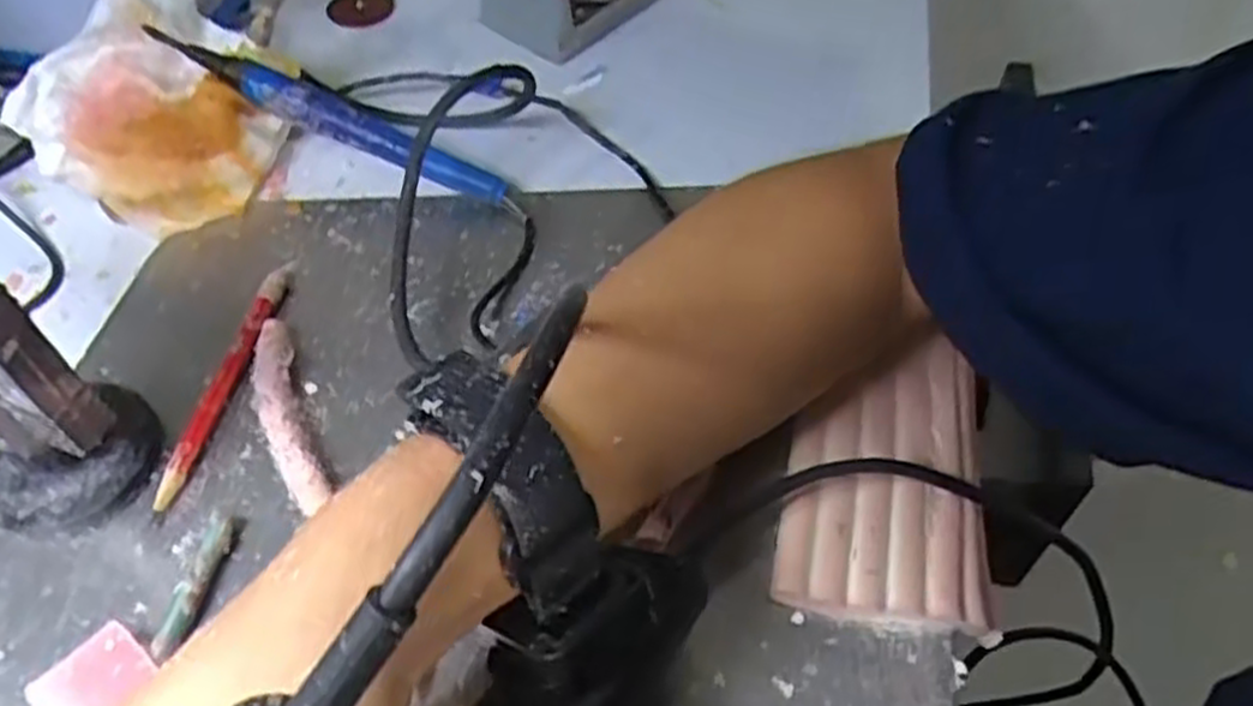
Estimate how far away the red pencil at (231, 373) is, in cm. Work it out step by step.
Edges: (288, 262), (154, 511)
Actual span across the view ~ 10.7 cm
Span in pixels = sqrt((288 - 154)**2 + (511 - 262)**2) = 283 px
Focal length ~ 920 px
Depth = focal length * actual span / span in pixels = 920 * 10.7 / 283 = 34.8 cm
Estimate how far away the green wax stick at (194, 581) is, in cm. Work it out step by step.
Edges: (231, 515), (156, 663)
Actual span across the view ~ 5.2 cm
Span in pixels = sqrt((231 - 156)**2 + (663 - 515)**2) = 166 px
Depth = focal length * actual span / span in pixels = 920 * 5.2 / 166 = 28.8 cm
